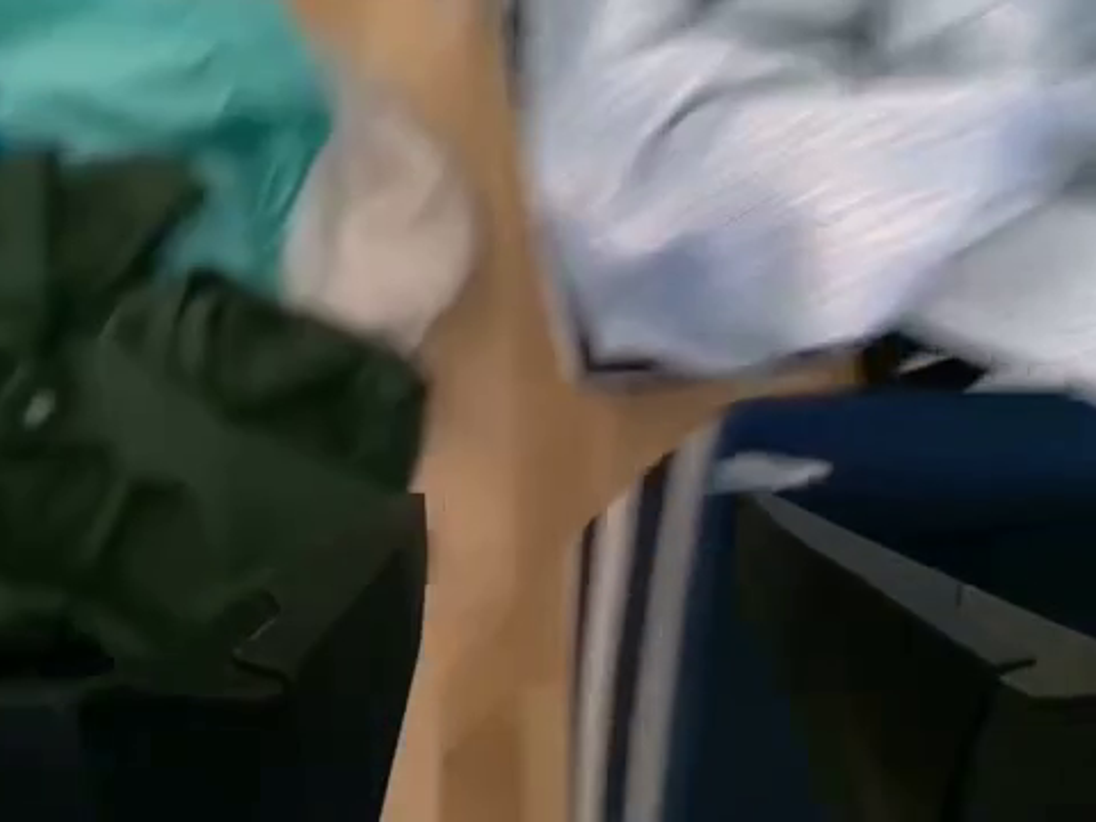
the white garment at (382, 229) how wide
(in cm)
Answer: The white garment at (382, 229): about 10.2 centimetres.
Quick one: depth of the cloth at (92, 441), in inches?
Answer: I'd say 13.8 inches.
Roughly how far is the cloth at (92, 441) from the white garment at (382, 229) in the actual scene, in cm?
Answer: Looks like 18.8 centimetres.
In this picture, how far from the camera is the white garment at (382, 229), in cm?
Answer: The depth is 42.3 centimetres.
